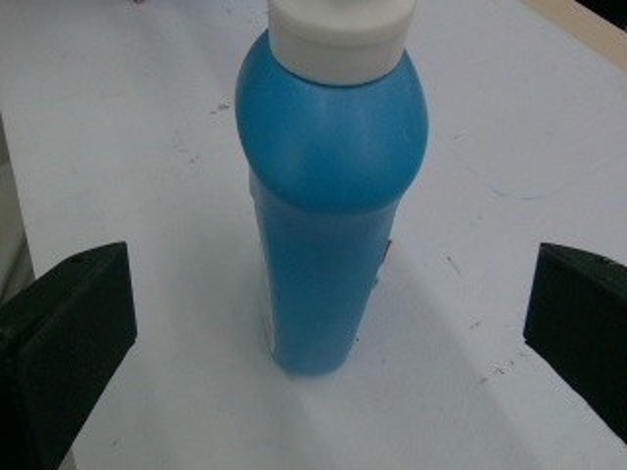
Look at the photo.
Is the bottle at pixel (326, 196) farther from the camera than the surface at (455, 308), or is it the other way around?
the surface at (455, 308)
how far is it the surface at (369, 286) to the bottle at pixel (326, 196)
2.6 inches
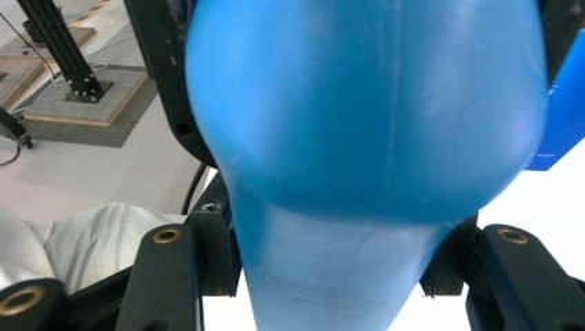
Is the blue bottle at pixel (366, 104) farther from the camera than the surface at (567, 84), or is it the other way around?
the surface at (567, 84)
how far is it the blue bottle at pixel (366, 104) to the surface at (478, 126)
0.7 inches
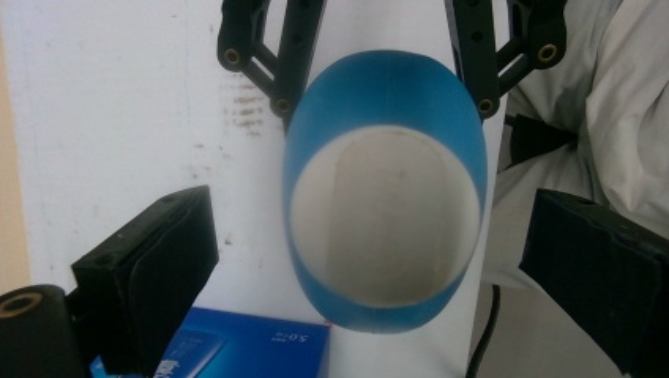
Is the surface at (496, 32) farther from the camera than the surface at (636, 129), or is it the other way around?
the surface at (636, 129)
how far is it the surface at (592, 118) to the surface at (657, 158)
2.7 inches
